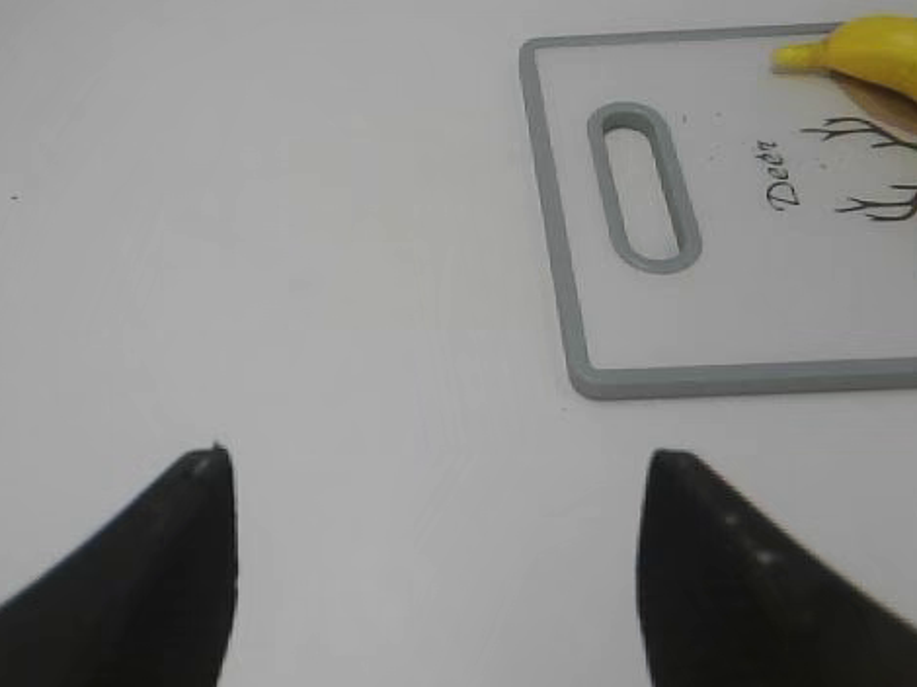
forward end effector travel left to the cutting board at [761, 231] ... 0.31 metres
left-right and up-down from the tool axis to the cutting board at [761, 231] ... 0.15 metres to the right and 0.06 metres down
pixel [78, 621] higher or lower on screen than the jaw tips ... lower
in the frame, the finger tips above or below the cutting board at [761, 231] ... below
